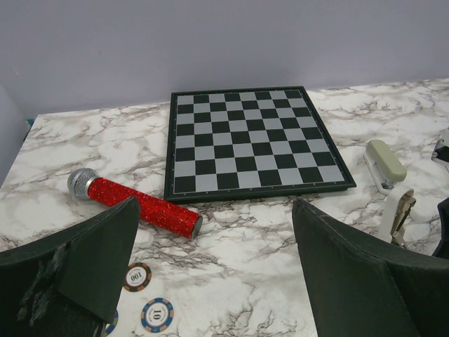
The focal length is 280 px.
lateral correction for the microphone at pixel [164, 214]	left
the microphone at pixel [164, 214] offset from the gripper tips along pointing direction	0.127 metres
